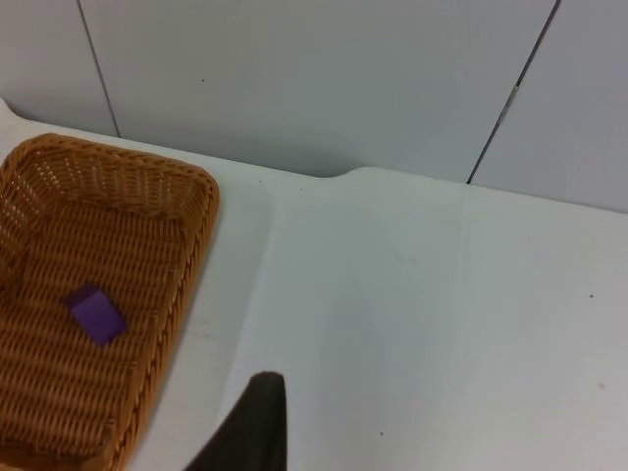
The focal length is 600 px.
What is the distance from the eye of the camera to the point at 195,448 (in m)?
0.49

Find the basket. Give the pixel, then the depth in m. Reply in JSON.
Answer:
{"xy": [186, 265], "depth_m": 0.533}

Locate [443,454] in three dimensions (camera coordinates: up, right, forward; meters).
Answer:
(-0.171, 0.110, 0.508)

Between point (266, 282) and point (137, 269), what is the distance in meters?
0.12

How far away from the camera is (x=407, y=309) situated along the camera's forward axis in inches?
22.74

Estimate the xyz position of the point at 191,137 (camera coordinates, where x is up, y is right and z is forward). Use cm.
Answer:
(13.1, -13.8, 68.5)

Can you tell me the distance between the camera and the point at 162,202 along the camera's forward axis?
1.974ft

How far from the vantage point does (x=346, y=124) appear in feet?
2.02

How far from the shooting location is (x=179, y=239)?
591 millimetres

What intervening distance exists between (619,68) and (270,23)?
295 millimetres

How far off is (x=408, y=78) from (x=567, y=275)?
25.8cm

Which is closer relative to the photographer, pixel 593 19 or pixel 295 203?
pixel 593 19

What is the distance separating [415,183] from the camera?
0.66 metres

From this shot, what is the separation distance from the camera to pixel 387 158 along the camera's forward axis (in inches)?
25.70

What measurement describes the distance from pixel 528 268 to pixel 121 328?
40.1 cm

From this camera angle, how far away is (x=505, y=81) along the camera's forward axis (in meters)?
0.53

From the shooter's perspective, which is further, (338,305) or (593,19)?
(338,305)

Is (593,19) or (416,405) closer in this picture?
(593,19)
